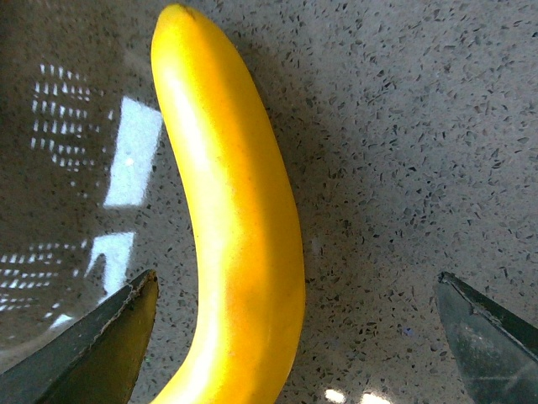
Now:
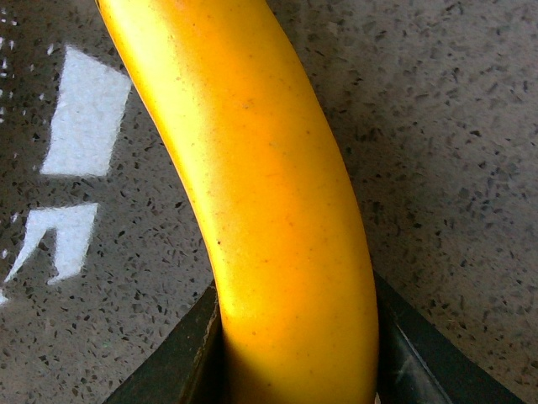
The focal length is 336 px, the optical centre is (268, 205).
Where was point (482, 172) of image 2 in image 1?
[419, 196]
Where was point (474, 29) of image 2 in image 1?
[406, 97]
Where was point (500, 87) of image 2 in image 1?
[426, 136]
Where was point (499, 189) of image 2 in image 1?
[432, 208]
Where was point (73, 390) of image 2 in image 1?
hidden
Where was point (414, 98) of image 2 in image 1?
[367, 146]
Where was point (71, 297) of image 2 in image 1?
hidden
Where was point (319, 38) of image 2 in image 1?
[299, 106]
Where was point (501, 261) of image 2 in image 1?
[438, 260]
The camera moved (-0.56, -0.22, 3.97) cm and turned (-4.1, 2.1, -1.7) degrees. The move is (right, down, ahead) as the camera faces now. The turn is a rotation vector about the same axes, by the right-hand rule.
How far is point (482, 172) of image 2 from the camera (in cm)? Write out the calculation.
Same point in image 1: (419, 196)
Lens distortion: small
Corrected for the turn = (419, 196) rotated by (4.1, -2.1, 1.7) degrees = (406, 176)
Disparity in x = 406 - 482 = -76 px
Pixels from centre = 406 - 268 = 138 px
Depth = (focal length * move right - pixels from centre * move ahead) / disparity = (336 * (-0.56) - 138 * 3.97) / (-76) = (-188.16 - 547.86) / (-76) = -736.02 / (-76) = 9.7 cm
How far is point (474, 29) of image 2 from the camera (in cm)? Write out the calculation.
Same point in image 1: (406, 97)
Lens distortion: small
Corrected for the turn = (406, 97) rotated by (4.1, -2.1, 1.7) degrees = (399, 76)
Disparity in x = 399 - 474 = -75 px
Pixels from centre = 399 - 268 = 131 px
Depth = (focal length * move right - pixels from centre * move ahead) / disparity = (336 * (-0.56) - 131 * 3.97) / (-75) = (-188.16 - 520.07) / (-75) = -708.23 / (-75) = 9.4 cm
